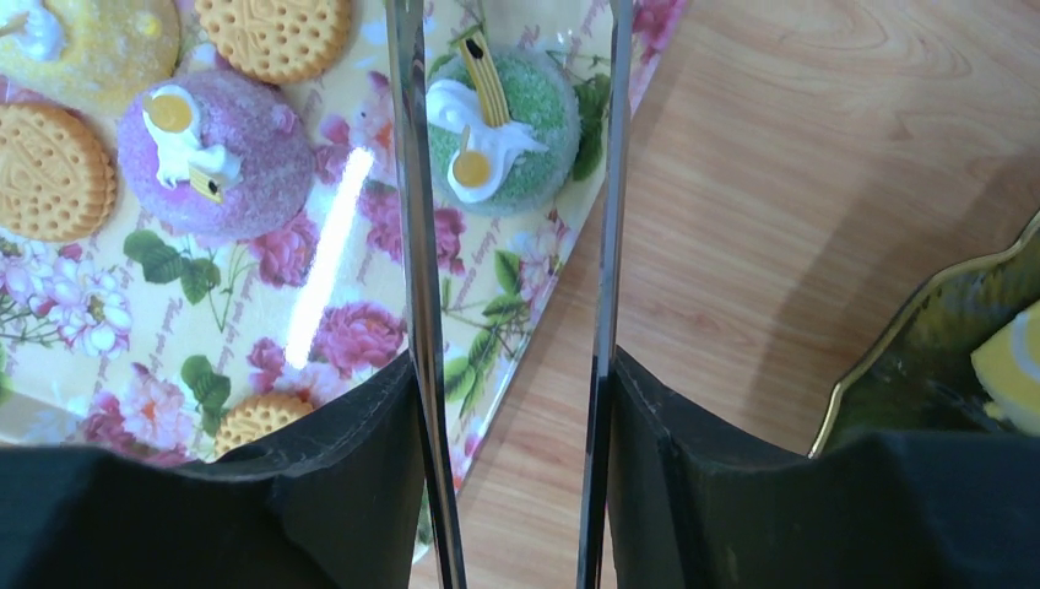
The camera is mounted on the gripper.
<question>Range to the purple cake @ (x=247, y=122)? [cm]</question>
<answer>The depth is 15.9 cm.</answer>
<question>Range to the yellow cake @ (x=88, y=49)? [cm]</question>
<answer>The depth is 15.3 cm.</answer>
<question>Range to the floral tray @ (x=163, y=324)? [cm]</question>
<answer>The depth is 20.3 cm.</answer>
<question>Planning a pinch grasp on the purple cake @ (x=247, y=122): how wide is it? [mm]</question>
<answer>Somewhere near 55 mm.</answer>
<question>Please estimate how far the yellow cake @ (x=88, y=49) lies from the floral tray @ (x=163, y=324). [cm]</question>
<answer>That's roughly 9.8 cm.</answer>
